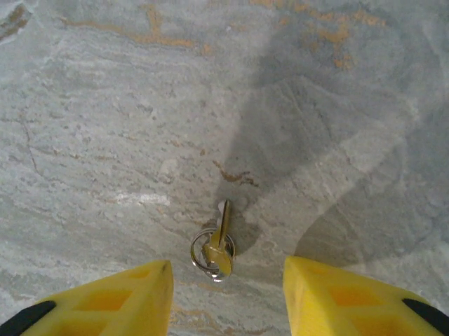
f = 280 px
**100 millimeters — is the point at 234,121 closer than that to the camera?**
yep

**depth from camera for the key at 220,238
Give it in millimeters. Just the number.**
94

**What is the depth value of the point at 353,264? Give it in millimeters. Just the number.**
90

**Tell me the distance between the key at 220,238 and the point at 234,121. Give it in millimeters. Just the number.**
40

**Say the depth of the point at 419,72. Give it in millimeters. Just the number.**
70

**How much greater is the camera distance to the point at 94,218 than to the point at 182,79? Give it in millimeters. Just the number.**
22

